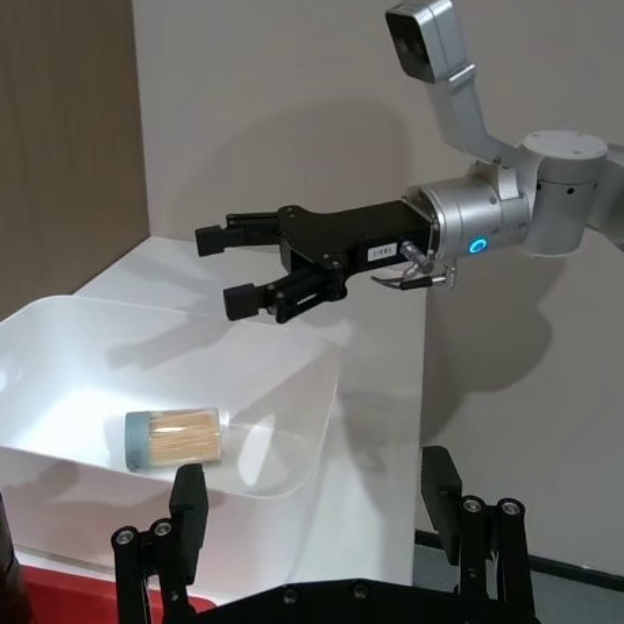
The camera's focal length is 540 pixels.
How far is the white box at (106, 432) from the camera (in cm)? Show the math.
Actual span ≈ 22.3 cm
Edge pixels: (82, 560), (132, 305)
Span in pixels = sqrt((132 - 82)^2 + (560 - 305)^2) = 260 px
Distance from the camera = focal length * actual span / span in pixels = 540 * 22.3 / 260 = 46.3 cm
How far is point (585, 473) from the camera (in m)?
1.015
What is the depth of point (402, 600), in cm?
12.4
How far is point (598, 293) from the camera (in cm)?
85.2
